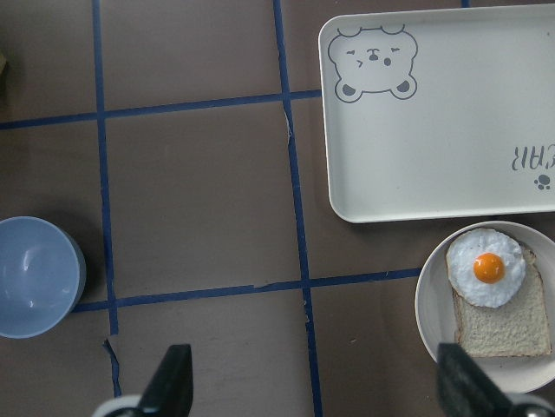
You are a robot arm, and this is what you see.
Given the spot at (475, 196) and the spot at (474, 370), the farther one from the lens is the spot at (475, 196).
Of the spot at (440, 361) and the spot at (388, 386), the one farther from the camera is the spot at (388, 386).
